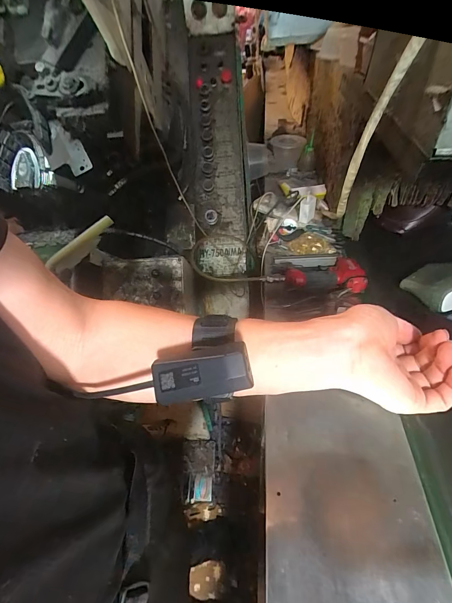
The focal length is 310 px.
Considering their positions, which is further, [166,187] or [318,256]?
[166,187]

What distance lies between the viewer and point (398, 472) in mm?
436

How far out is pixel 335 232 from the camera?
94.4cm

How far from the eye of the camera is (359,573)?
385mm

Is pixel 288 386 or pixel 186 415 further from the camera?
pixel 186 415

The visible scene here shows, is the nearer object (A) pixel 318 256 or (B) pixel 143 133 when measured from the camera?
(A) pixel 318 256

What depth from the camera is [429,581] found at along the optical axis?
1.202ft

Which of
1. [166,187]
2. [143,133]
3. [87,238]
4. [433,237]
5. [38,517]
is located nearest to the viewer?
[38,517]

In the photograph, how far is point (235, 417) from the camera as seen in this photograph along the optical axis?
1401 millimetres

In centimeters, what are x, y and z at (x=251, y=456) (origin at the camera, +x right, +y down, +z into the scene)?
(10.8, 65.5, 130.2)

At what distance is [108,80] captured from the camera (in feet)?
1.942

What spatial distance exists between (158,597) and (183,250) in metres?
1.031

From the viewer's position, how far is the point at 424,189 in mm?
779

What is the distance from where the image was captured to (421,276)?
75.3 centimetres

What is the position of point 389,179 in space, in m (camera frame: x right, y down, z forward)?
(0.399, -0.298, 0.751)

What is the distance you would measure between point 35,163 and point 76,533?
78.5 cm

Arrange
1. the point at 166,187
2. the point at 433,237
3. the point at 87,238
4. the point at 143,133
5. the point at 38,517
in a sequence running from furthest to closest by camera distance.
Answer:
1. the point at 166,187
2. the point at 143,133
3. the point at 433,237
4. the point at 87,238
5. the point at 38,517

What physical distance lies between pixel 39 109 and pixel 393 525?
0.959m

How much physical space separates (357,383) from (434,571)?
13.59 inches

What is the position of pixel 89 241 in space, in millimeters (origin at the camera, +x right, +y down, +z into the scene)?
(-360, -159, 810)

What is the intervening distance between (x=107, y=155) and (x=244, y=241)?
24.99 inches

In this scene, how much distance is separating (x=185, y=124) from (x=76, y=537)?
1.791 meters

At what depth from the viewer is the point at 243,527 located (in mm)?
1106
